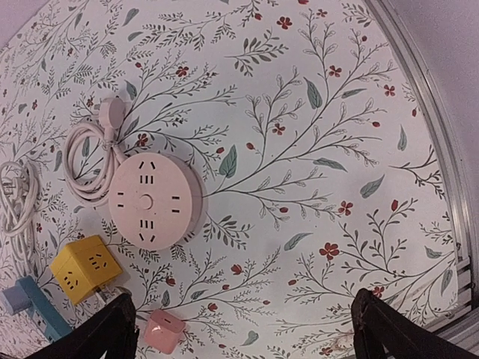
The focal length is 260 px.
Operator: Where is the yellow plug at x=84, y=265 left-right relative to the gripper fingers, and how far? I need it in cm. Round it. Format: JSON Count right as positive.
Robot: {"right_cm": -17}
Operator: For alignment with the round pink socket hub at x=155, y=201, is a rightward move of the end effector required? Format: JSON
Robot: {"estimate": false}
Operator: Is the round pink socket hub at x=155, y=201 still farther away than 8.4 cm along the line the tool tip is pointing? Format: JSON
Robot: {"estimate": true}
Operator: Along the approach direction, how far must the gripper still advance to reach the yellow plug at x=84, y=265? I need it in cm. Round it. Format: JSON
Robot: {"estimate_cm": 11}
